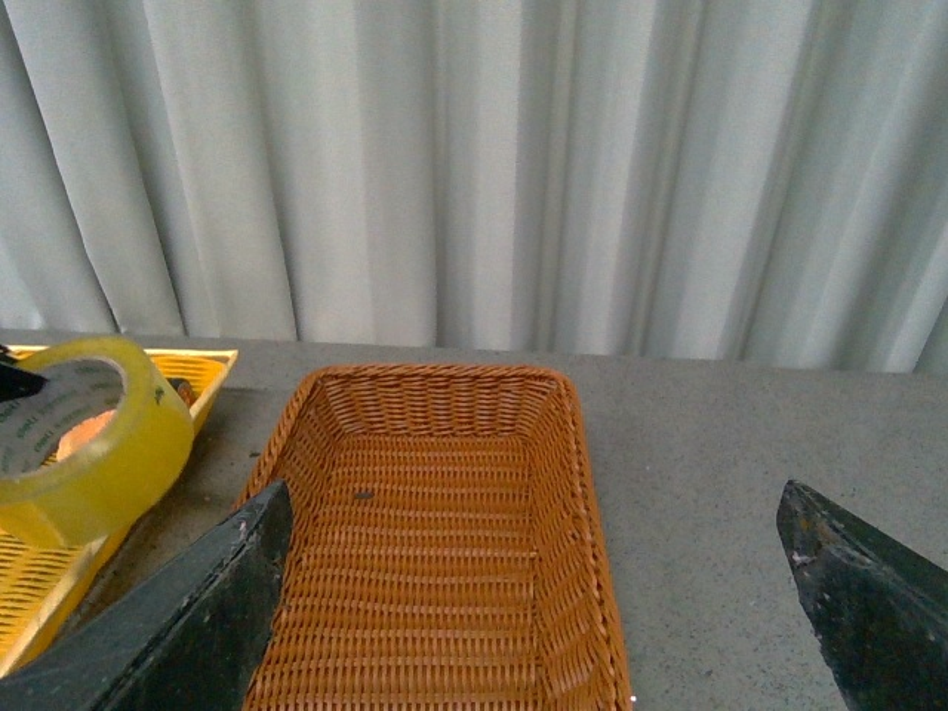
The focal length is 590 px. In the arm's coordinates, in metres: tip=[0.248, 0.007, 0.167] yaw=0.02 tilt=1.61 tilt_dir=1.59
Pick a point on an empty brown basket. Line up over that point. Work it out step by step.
Empty brown basket: pixel (431, 579)
Where the gripper would land: below the image
Gap right in the image ≈ -0.042 m
Gap up in the image ≈ 0.207 m
Image right, in the arm's axes = (cos(yaw), sin(yaw)) = (cos(0.02), sin(0.02)) = (1.000, 0.020)
Image up, in the arm's axes = (-sin(yaw), cos(yaw)) = (-0.020, 1.000)
Move = gap right · image right + gap up · image up = -0.042 · (1.000, 0.020) + 0.207 · (-0.020, 1.000) = (-0.046, 0.206) m
Target = tip + move = (0.248, 0.007) + (-0.046, 0.206) = (0.202, 0.213) m
Length of the move = √((-0.046)² + 0.206²) = 0.211 m
Lined up to begin with (within 0.02 m)? 0.211 ≥ 0.02, so no
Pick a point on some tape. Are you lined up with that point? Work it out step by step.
Tape: pixel (89, 446)
Where the gripper would land: below the image
Gap right in the image ≈ -0.216 m
Gap up in the image ≈ 0.176 m
Image right, in the arm's axes = (cos(yaw), sin(yaw)) = (cos(0.02), sin(0.02)) = (1.000, 0.020)
Image up, in the arm's axes = (-sin(yaw), cos(yaw)) = (-0.020, 1.000)
Move = gap right · image right + gap up · image up = -0.216 · (1.000, 0.020) + 0.176 · (-0.020, 1.000) = (-0.220, 0.172) m
Target = tip + move = (0.248, 0.007) + (-0.220, 0.172) = (0.028, 0.179) m
Length of the move = √((-0.220)² + 0.172²) = 0.279 m
Lined up (within 0.02 m)? 0.279 ≥ 0.02, so no
